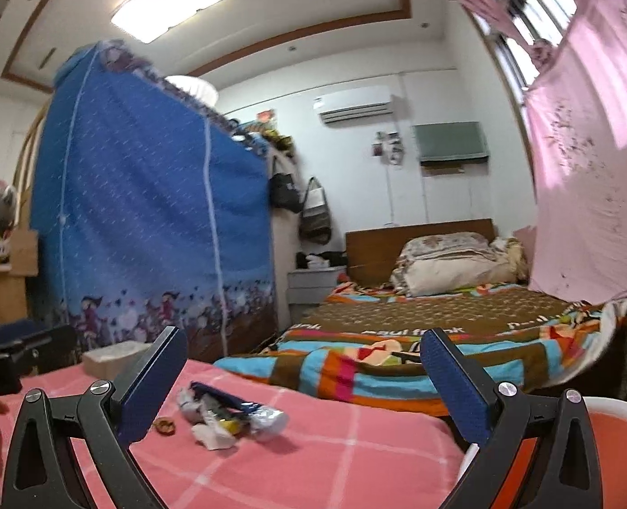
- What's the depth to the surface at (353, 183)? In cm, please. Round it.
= 268
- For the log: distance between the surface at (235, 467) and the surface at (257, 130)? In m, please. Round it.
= 2.77
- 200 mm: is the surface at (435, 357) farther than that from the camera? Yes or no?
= no
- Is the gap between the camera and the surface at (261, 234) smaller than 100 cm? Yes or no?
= no
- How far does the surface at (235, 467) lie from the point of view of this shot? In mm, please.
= 184
